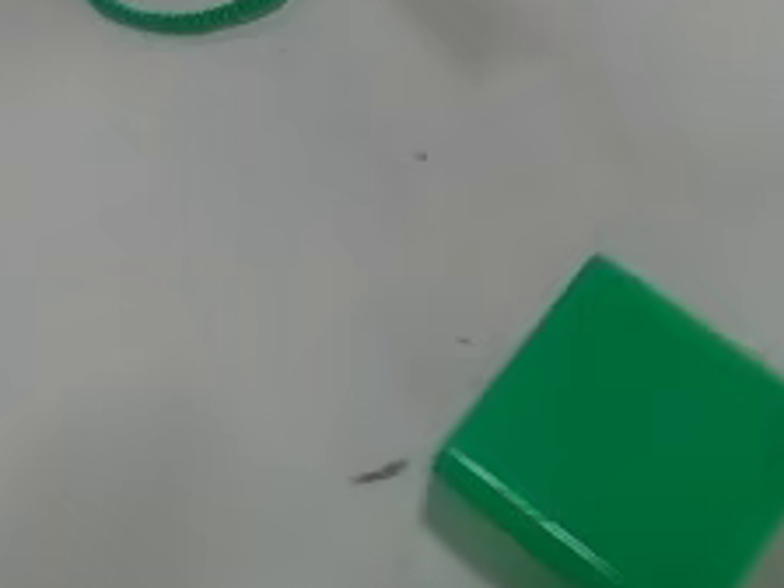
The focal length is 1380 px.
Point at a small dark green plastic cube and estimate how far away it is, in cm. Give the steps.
Position in the image: (621, 477)
Opposite edges: (494, 381), (749, 566)
Span in the image = √((749 - 494)² + (566 - 381)²) = 315 px
Real span ≈ 2.6 cm
Depth = focal length · real span / span in the image = 1380 · 2.6 / 315 = 11.4 cm
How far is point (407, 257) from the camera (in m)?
0.153
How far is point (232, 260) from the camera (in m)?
0.155
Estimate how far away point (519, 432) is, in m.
0.121
